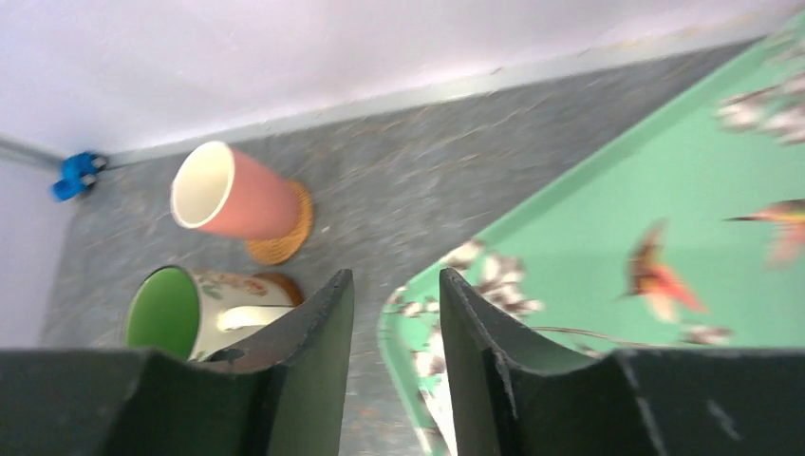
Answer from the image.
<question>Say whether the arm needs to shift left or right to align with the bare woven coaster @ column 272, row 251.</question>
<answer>left</answer>
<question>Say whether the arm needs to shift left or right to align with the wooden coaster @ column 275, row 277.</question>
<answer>left</answer>
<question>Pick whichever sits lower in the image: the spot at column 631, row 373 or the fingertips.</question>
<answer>the spot at column 631, row 373</answer>
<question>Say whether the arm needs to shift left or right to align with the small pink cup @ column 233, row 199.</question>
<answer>left</answer>
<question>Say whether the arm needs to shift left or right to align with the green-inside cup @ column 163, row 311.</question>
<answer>left</answer>
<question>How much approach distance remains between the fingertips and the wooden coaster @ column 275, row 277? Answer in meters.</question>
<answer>0.154</answer>
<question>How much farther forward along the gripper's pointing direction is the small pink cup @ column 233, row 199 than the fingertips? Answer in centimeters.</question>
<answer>16.5</answer>
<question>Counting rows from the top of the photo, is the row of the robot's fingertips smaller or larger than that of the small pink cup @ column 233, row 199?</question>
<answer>larger</answer>
